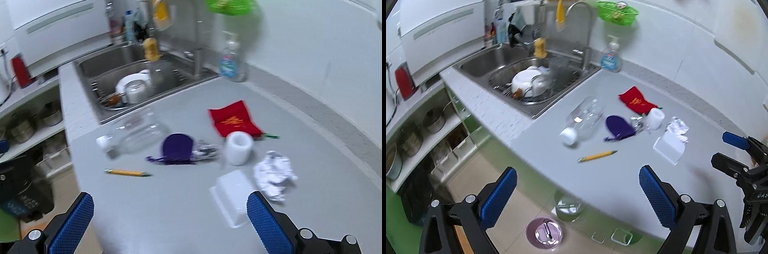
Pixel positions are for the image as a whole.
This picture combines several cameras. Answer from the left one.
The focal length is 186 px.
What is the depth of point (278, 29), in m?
0.351
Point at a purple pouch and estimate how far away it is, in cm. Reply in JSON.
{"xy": [178, 148], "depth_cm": 34.7}
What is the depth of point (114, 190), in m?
0.301
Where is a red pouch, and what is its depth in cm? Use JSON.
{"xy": [234, 121], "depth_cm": 38.4}
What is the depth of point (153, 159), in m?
0.337
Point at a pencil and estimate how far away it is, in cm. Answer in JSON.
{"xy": [128, 172], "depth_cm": 32.0}
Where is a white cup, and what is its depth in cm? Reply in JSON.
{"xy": [238, 148], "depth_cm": 28.7}
